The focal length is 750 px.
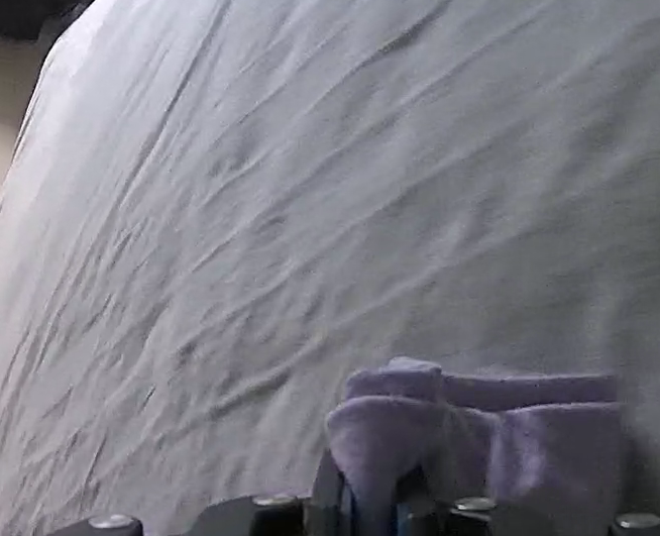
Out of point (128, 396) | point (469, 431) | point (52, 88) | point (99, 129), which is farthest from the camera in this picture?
point (52, 88)

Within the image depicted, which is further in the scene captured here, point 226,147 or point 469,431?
point 226,147

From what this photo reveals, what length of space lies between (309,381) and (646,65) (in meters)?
0.182

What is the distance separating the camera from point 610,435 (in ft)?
0.508

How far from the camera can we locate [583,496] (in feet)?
0.475

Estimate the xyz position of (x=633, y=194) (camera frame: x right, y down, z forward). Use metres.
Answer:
(0.090, -0.022, 0.211)

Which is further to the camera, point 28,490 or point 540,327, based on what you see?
point 28,490

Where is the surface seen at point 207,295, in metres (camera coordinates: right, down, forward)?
(-0.071, 0.016, 0.431)

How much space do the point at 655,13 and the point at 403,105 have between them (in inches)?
5.43

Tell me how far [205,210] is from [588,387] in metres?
0.352

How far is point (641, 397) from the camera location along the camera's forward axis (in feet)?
0.596

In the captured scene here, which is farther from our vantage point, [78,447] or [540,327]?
[78,447]

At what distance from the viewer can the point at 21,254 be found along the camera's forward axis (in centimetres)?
102.7

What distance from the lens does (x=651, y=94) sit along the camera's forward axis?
0.222m

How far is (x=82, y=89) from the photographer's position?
1.269m

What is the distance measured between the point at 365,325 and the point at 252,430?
0.079 metres

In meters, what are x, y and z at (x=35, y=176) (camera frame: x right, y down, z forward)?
(-0.520, -0.163, 1.250)

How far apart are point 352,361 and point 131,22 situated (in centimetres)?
101.6

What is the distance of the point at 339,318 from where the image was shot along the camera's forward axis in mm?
312

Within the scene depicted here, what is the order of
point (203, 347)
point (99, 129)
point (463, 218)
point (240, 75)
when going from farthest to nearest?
point (99, 129)
point (240, 75)
point (203, 347)
point (463, 218)

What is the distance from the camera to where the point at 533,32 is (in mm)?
289

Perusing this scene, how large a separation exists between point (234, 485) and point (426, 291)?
0.425 ft

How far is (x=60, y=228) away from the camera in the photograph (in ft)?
2.868
